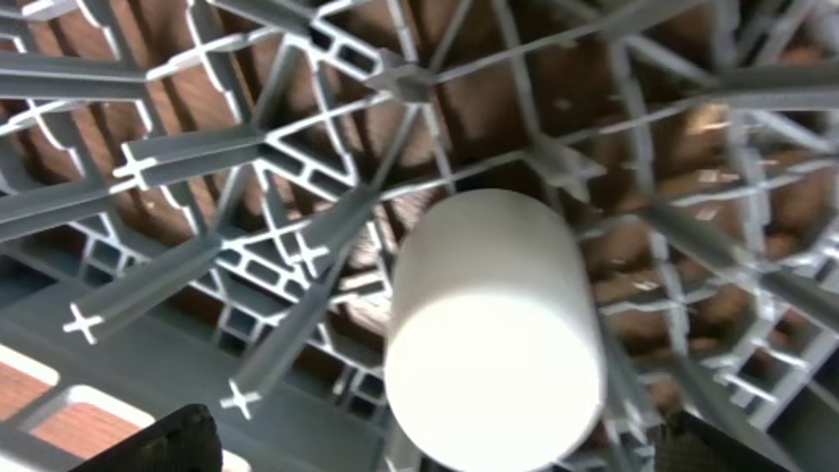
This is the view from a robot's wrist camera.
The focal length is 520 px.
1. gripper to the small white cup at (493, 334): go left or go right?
right
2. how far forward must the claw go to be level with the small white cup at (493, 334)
about 3 centimeters
